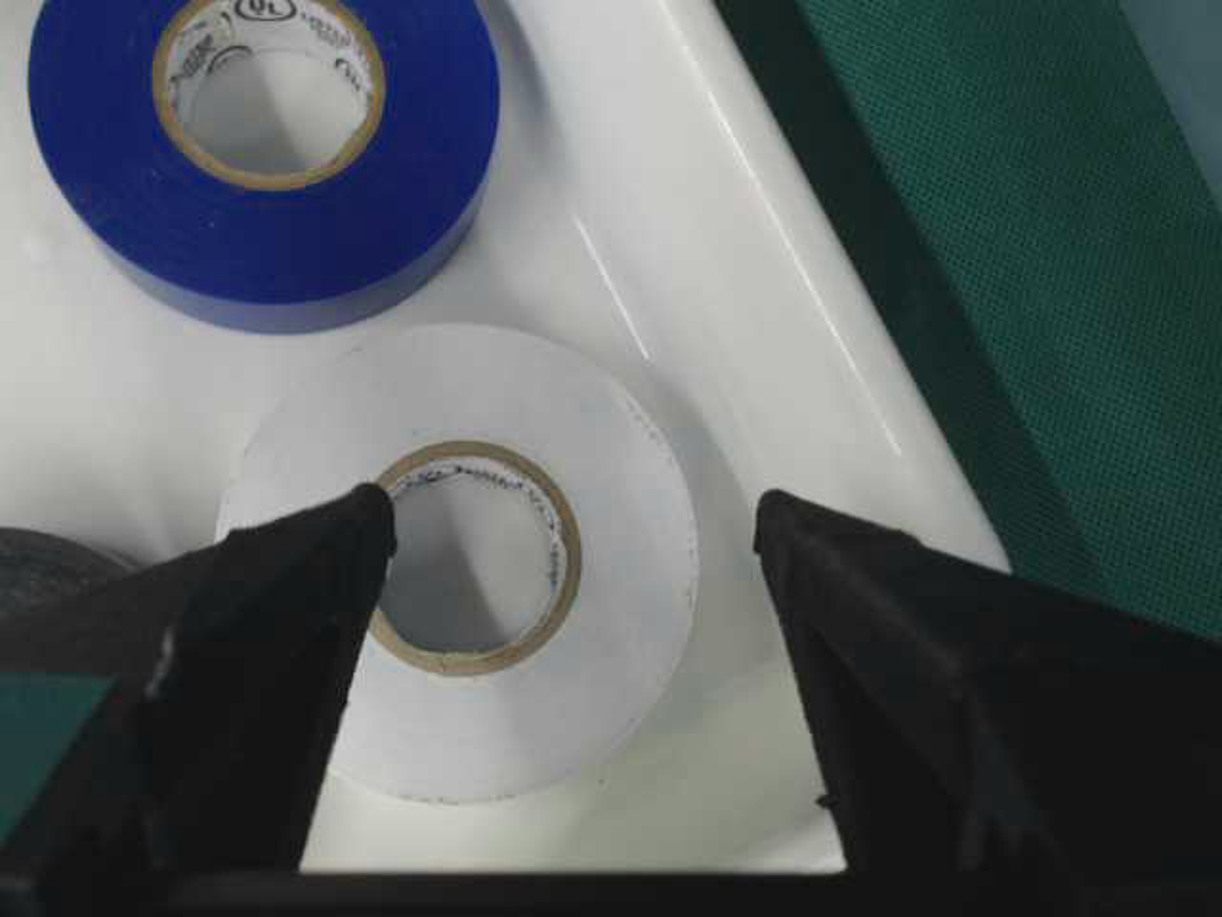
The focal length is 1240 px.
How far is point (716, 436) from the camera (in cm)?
22.4
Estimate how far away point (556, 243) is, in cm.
22.8
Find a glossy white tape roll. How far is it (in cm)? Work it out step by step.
Position in the image: (527, 639)
Endpoints: (372, 344), (579, 766)
Apparent size = sqrt((579 - 372)^2 + (766 - 344)^2) = 470 px
Physical size: about 7.5 cm
Depth = focal length * physical size / apparent size = 1240 * 7.5 / 470 = 19.8 cm
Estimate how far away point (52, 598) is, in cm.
19.3
